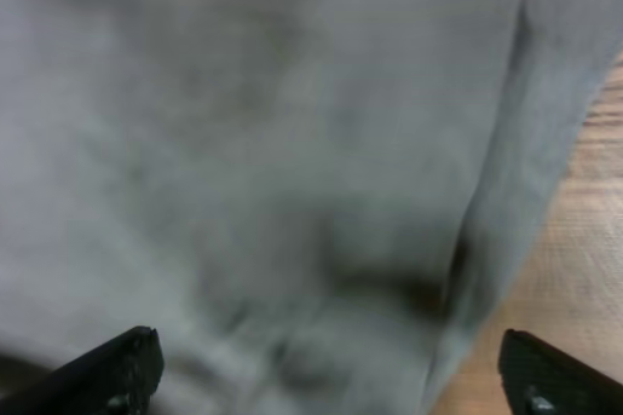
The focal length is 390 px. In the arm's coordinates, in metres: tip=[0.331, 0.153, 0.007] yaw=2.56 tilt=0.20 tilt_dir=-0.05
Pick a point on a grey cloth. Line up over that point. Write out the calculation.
Grey cloth: pixel (257, 161)
Where the gripper would land: (339, 300)
Gap right in the picture ≈ -0.021 m
Gap up in the picture ≈ 0.040 m
Picture right, in the arm's axes = (cos(yaw), sin(yaw)) = (cos(2.56), sin(2.56)) = (-0.836, 0.549)
Picture up, in the arm's axes = (-sin(yaw), cos(yaw)) = (-0.549, -0.836)
Move = gap right * picture right + gap up * picture up = -0.021 * (-0.836, 0.549) + 0.040 * (-0.549, -0.836) = (-0.004, -0.045) m
Target = tip + move = (0.331, 0.153) + (-0.004, -0.045) = (0.327, 0.108) m
Length of the move = sqrt((-0.004)^2 + (-0.045)^2) = 0.045 m
Lined up to begin with (within 0.02 m)? 0.045 >= 0.02, so no
